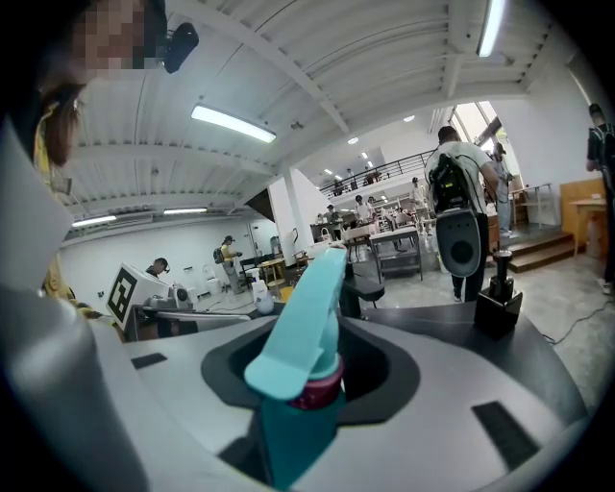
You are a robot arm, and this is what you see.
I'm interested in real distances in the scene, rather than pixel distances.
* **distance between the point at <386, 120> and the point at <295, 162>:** 7 feet.
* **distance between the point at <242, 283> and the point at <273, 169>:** 12 feet.
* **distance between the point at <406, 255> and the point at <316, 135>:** 9 feet.
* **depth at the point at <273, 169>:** 11 feet.
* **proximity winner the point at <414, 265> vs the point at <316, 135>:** The point at <414, 265>.
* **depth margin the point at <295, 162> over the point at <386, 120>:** 4 feet.
